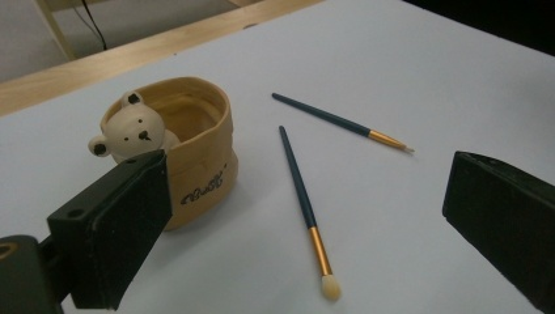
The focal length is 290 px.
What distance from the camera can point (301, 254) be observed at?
0.199 metres

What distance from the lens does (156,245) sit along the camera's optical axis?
19.7cm

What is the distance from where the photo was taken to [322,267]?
0.187m

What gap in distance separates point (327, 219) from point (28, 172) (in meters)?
0.247

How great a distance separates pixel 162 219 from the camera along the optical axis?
8.8 cm

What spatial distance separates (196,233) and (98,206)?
151mm

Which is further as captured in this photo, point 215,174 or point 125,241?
point 215,174

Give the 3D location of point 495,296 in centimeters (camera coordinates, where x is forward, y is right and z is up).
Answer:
(18.6, 14.4, -9.2)

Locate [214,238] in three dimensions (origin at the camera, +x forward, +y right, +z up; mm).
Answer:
(203, -45, -58)

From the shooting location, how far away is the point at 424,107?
310 mm

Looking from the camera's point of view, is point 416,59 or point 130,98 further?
point 416,59

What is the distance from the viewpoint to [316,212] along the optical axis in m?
0.221

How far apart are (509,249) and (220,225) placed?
6.83 inches

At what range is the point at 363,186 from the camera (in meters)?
0.238

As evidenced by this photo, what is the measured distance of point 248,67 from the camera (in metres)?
0.346

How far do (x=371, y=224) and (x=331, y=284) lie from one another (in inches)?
2.36

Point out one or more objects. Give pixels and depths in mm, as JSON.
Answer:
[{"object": "cup", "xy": [196, 162], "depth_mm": 170}, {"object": "soft-tipped brush", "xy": [313, 229], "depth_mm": 204}]

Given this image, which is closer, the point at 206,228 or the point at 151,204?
the point at 151,204
